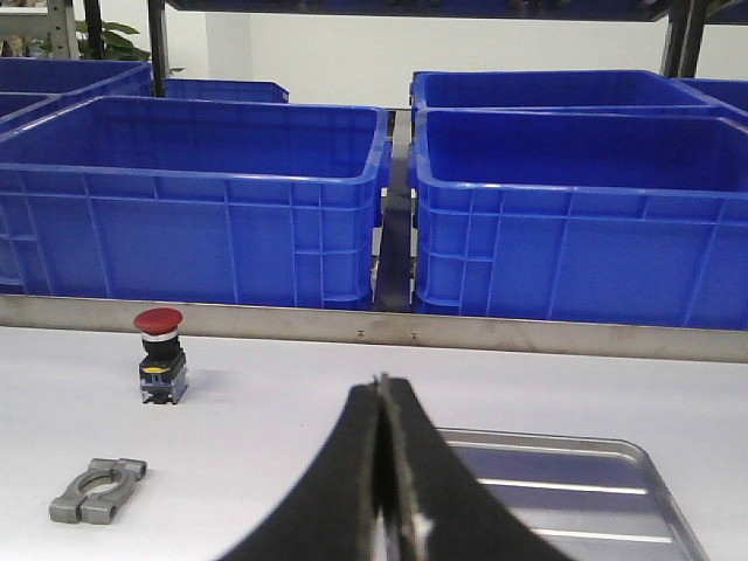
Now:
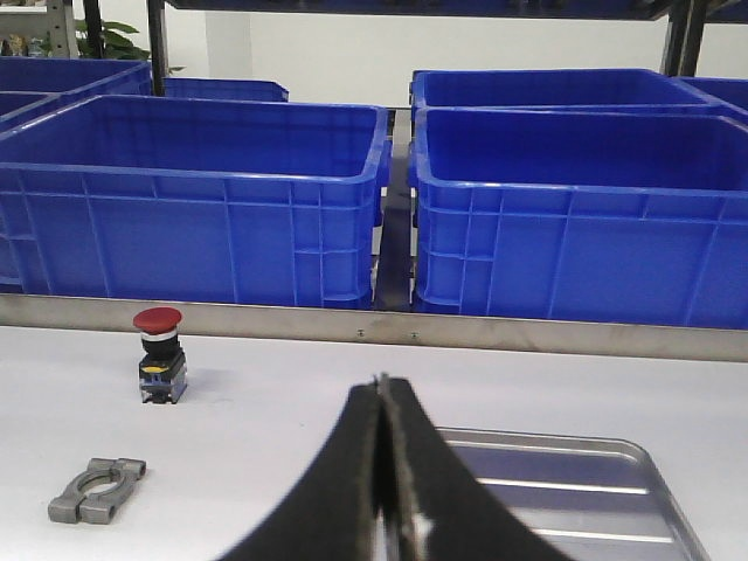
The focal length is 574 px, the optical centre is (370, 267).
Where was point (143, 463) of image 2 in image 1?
[144, 463]
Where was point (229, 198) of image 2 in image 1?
[230, 198]
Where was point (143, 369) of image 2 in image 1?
[143, 370]
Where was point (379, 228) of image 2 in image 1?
[379, 229]
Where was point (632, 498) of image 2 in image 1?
[631, 498]
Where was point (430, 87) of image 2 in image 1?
[430, 88]
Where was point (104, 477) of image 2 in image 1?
[105, 477]
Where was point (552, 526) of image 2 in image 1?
[551, 526]
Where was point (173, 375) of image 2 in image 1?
[174, 376]
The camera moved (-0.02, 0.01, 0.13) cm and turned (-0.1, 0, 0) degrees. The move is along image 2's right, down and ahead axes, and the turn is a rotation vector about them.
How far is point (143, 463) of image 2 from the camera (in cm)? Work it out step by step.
In image 1: (144, 463)
Lens distortion: small
With the camera's turn undone = (144, 463) rotated by (0.1, 0, 0) degrees = (144, 462)
Disparity in x = 144 - 143 = 1 px, too small to triangulate
Estimated depth ~ 40.9 cm
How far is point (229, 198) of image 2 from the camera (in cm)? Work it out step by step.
In image 1: (230, 198)
Lens distortion: small
With the camera's turn undone = (230, 198) rotated by (0.1, 0, 0) degrees = (230, 197)
Disparity in x = 230 - 229 = 1 px, too small to triangulate
Estimated depth ~ 56.2 cm
